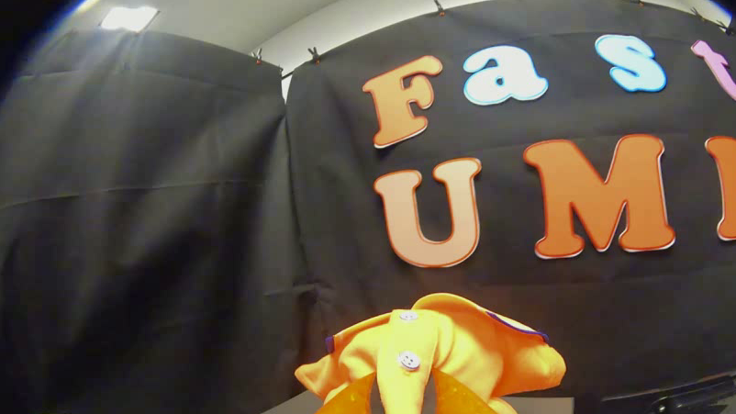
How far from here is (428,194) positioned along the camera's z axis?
30.29 inches

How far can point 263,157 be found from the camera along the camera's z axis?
0.941 m

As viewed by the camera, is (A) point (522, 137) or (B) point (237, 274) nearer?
(A) point (522, 137)

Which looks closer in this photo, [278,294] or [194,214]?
[194,214]

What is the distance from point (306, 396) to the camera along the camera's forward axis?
47.1 centimetres

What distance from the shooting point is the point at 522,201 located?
626 mm

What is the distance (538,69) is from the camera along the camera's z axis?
61.5cm

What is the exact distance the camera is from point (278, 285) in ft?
2.833

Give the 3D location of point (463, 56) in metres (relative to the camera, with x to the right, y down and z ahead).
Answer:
(0.264, -0.531, 0.742)

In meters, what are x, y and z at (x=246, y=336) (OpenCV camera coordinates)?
(-0.366, 0.410, 0.725)

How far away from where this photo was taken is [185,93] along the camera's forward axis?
28.26 inches

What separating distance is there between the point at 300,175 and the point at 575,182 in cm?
83.1

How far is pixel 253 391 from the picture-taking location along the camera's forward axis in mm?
666

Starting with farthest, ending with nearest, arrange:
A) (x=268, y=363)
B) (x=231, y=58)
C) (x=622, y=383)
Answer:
(x=231, y=58) > (x=268, y=363) > (x=622, y=383)

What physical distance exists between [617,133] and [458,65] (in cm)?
49.1

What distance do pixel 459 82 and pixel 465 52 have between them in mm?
133

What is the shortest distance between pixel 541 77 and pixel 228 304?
3.628 ft

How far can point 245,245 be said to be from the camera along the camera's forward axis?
82.1 centimetres

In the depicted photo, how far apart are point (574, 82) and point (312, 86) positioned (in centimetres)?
88.9

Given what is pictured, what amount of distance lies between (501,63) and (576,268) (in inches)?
25.76

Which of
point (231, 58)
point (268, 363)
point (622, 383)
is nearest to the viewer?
point (622, 383)

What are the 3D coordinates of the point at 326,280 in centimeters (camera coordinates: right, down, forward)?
(-13.8, 26.6, 91.9)

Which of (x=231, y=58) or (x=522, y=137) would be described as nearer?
(x=522, y=137)
